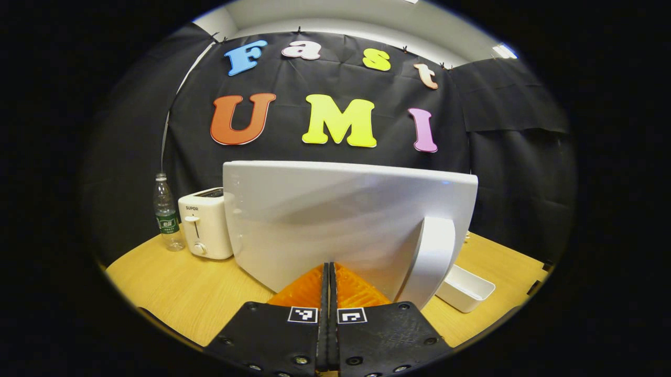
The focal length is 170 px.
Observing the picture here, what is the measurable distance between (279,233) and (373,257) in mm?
106

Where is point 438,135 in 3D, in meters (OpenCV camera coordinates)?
(0.589, -0.344, 0.751)

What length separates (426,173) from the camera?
0.358ft

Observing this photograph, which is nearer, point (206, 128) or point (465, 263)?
point (465, 263)

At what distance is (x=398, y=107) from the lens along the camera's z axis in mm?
709

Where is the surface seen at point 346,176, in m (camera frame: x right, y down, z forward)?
(0.011, -0.012, 0.133)

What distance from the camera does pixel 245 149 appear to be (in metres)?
0.596

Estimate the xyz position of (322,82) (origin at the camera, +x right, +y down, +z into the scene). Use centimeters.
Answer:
(-4.7, -58.4, 64.2)

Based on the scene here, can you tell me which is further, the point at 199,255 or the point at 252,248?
the point at 199,255

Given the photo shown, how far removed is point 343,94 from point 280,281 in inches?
32.28

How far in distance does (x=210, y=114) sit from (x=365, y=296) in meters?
0.860

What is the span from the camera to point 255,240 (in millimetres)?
204

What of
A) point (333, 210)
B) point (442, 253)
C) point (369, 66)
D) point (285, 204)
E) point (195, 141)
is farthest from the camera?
point (369, 66)

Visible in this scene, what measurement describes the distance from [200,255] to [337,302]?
0.353 meters

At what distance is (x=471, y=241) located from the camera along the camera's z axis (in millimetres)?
404

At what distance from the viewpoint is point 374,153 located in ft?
2.303

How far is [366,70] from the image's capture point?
26.43 inches

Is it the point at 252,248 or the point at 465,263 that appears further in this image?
the point at 465,263

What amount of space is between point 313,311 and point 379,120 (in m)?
0.808

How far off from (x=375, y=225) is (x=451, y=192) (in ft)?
0.216

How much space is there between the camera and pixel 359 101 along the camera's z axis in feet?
2.231

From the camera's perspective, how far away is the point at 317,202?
147 millimetres

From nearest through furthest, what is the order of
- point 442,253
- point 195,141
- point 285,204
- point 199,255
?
1. point 442,253
2. point 285,204
3. point 199,255
4. point 195,141
